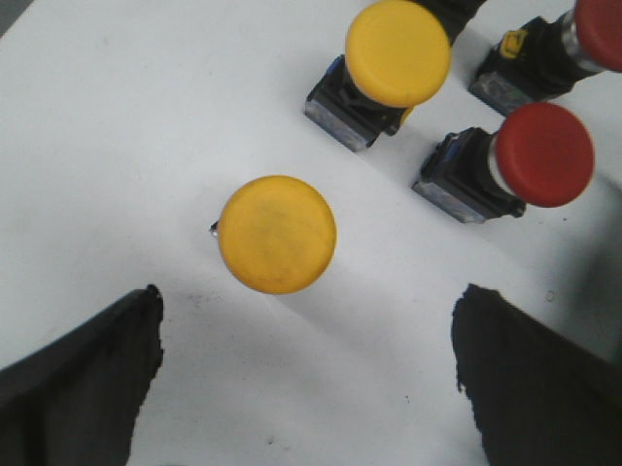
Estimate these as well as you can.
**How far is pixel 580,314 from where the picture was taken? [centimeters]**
About 24.9 cm from the camera.

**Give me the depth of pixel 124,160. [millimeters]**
Roughly 215 mm.

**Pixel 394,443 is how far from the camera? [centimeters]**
It's about 22.3 cm away.

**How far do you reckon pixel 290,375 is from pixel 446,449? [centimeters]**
Looks like 8.4 cm.

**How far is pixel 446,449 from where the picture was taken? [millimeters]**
Pixel 446,449 sits about 227 mm away.

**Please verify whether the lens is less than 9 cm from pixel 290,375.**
nope

